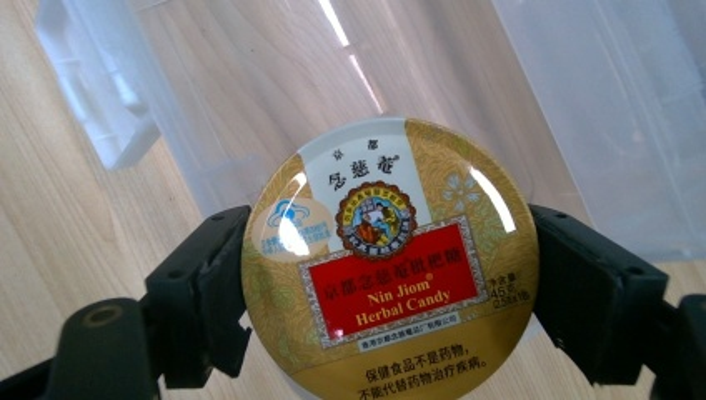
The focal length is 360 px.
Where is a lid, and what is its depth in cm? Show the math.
Location: (390, 254)
Opposite edges: (243, 258), (536, 258)
Size in pixels = 536 - 243 = 293 px
Physical size ≈ 6.6 cm
Distance = focal length × physical size / size in pixels = 360 × 6.6 / 293 = 8.1 cm
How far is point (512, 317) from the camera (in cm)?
8.2
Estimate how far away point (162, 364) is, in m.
0.067
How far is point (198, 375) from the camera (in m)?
0.069
